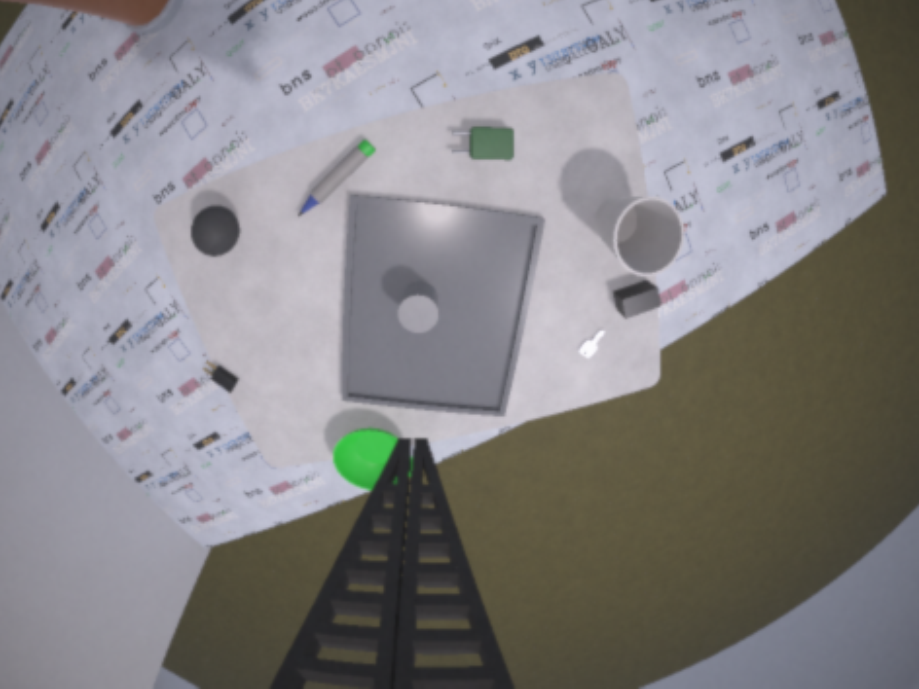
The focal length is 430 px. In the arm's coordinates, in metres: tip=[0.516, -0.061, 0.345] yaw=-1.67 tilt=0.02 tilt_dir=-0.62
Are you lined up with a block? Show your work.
Block: pixel (637, 298)
Going straight down, the gripper lands at: (430, 233)
Offset right in the image ≈ 0.233 m
Offset up in the image ≈ -0.064 m
Image right, in the arm's axes = (cos(yaw), sin(yaw)) = (cos(-1.67), sin(-1.67)) = (-0.099, -0.995)
Image up, in the arm's axes = (-sin(yaw), cos(yaw)) = (0.995, -0.099)
Move = offset right · image right + offset up · image up = 0.233 · (-0.099, -0.995) + (-0.064) · (0.995, -0.099) = (-0.087, -0.225) m
New position = tip + move = (0.516, -0.061) + (-0.087, -0.225) = (0.429, -0.286) m
Distance to move = √((-0.087)² + (-0.225)²) = 0.241 m
Lined up (within 0.02 m)? 0.241 ≥ 0.02, so no
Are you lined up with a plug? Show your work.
Plug: pixel (487, 143)
Going straight down, the gripper lands at: (430, 233)
Offset right in the image ≈ 0.058 m
Offset up in the image ≈ 0.096 m
Image right, in the arm's axes = (cos(yaw), sin(yaw)) = (cos(-1.67), sin(-1.67)) = (-0.099, -0.995)
Image up, in the arm's axes = (-sin(yaw), cos(yaw)) = (0.995, -0.099)
Move = offset right · image right + offset up · image up = 0.058 · (-0.099, -0.995) + 0.096 · (0.995, -0.099) = (0.090, -0.067) m
New position = tip + move = (0.516, -0.061) + (0.090, -0.067) = (0.606, -0.128) m
Distance to move = √(0.090² + (-0.067)²) = 0.112 m
Lined up (within 0.02 m)? 0.112 ≥ 0.02, so no
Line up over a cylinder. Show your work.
Cylinder: pixel (419, 308)
Going straight down, the gripper lands at: (430, 233)
Offset right in the image ≈ -0.010 m
Offset up in the image ≈ -0.067 m
Image right, in the arm's axes = (cos(yaw), sin(yaw)) = (cos(-1.67), sin(-1.67)) = (-0.099, -0.995)
Image up, in the arm's axes = (-sin(yaw), cos(yaw)) = (0.995, -0.099)
Move = offset right · image right + offset up · image up = -0.010 · (-0.099, -0.995) + (-0.067) · (0.995, -0.099) = (-0.066, 0.017) m
New position = tip + move = (0.516, -0.061) + (-0.066, 0.017) = (0.450, -0.044) m
Distance to move = √((-0.066)² + 0.017²) = 0.068 m
Lined up already (within 0.02 m)? 0.068 ≥ 0.02, so no
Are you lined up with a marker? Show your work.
Marker: pixel (337, 174)
Going straight down, the gripper lands at: (430, 233)
Offset right in the image ≈ -0.092 m
Offset up in the image ≈ 0.067 m
Image right, in the arm's axes = (cos(yaw), sin(yaw)) = (cos(-1.67), sin(-1.67)) = (-0.099, -0.995)
Image up, in the arm's axes = (-sin(yaw), cos(yaw)) = (0.995, -0.099)
Move = offset right · image right + offset up · image up = -0.092 · (-0.099, -0.995) + 0.067 · (0.995, -0.099) = (0.076, 0.085) m
New position = tip + move = (0.516, -0.061) + (0.076, 0.085) = (0.592, 0.024) m
Distance to move = √(0.076² + 0.085²) = 0.114 m
Lined up (within 0.02 m)? 0.114 ≥ 0.02, so no
